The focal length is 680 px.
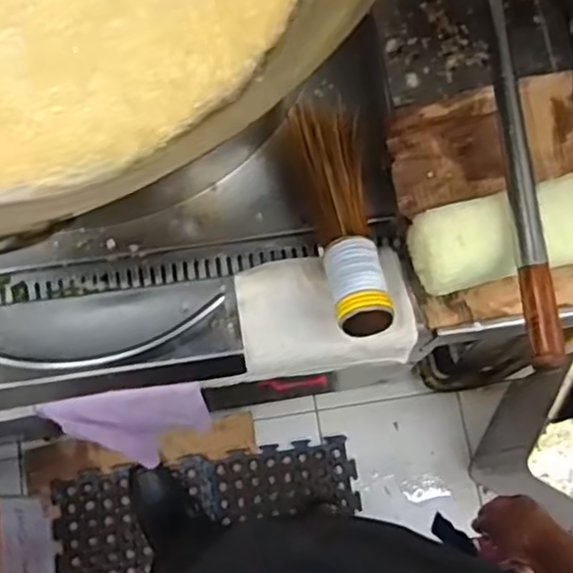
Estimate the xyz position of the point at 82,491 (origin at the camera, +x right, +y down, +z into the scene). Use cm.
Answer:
(-40.3, 40.7, 134.1)

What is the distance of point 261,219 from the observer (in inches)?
28.75

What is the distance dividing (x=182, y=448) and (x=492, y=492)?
63.5cm

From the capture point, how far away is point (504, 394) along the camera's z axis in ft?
4.421

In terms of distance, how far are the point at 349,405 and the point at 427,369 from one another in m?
0.176

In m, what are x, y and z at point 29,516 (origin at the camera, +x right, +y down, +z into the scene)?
(-0.465, 0.419, 1.230)

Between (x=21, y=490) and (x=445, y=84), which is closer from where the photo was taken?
(x=445, y=84)

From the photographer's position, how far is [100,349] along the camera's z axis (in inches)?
24.60

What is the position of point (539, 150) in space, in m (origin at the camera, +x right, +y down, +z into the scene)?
(0.252, -0.135, 0.681)

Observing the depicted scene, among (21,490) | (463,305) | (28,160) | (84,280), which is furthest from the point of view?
(21,490)

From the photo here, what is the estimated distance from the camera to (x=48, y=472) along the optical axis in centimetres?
135.6

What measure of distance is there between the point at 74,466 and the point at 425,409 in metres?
0.715

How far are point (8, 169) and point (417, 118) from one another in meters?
0.382

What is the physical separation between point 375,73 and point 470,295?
10.26 inches

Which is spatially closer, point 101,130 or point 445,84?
point 101,130

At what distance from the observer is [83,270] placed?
706 mm

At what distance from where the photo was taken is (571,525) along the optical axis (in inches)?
48.25

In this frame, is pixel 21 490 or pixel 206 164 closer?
pixel 206 164

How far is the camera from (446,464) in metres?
1.371

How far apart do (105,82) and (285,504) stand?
0.989m

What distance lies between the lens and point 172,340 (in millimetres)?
621

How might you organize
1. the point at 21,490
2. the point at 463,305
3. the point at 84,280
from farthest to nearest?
the point at 21,490 → the point at 84,280 → the point at 463,305

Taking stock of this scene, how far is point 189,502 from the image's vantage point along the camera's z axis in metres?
1.310
